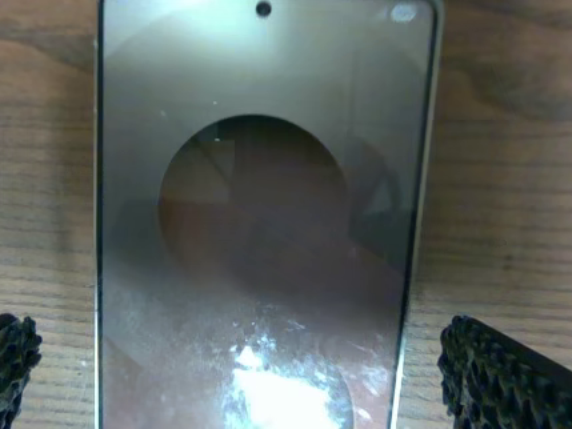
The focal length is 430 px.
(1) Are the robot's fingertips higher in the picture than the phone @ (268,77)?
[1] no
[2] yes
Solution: [1] no
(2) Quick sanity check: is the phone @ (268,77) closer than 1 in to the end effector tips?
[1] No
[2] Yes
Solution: [1] No
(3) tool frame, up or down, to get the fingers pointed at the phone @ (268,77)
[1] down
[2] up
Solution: [2] up
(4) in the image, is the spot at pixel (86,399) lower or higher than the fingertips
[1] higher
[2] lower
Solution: [2] lower
